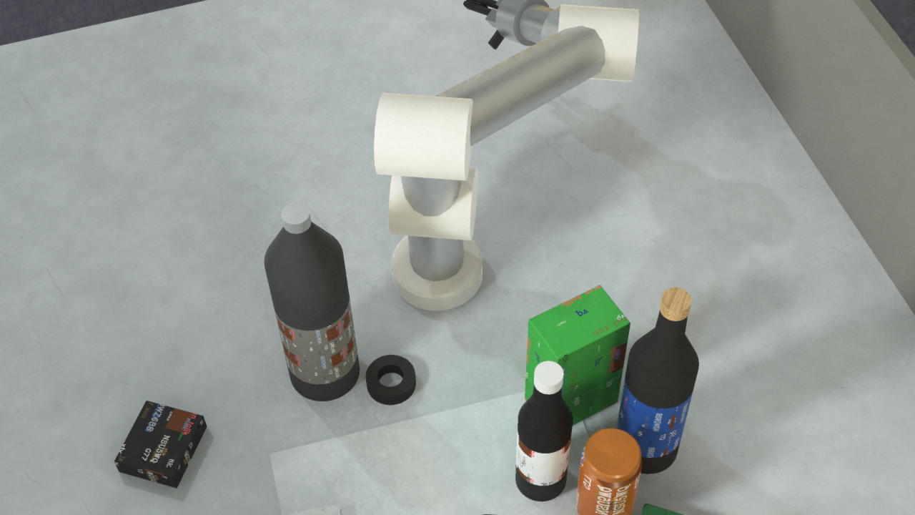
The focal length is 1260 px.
Does the jar seen at (609,473) appear deeper in the image than the spot at pixel (704,13)? Answer yes or no. -> no
How far does the spot at pixel (20,132) sit from the box seen at (581,350)? -> around 0.94 metres
How far from the camera would you say the box seen at (581,350) is? -> around 1.39 metres
What's the distance to the bottle seen at (660,384) from the camera position? -> around 1.33 metres
Say whether the spot at pixel (184,99) sits closer to the lens than the spot at pixel (196,431) does. Answer yes or no. -> no
What distance is there between the jar seen at (609,473) and the spot at pixel (196,431)? -> around 0.50 metres
What's the as-the-crow-flies distance from the spot at pixel (534,101) to the bottle seen at (660,384)? -> around 0.37 metres
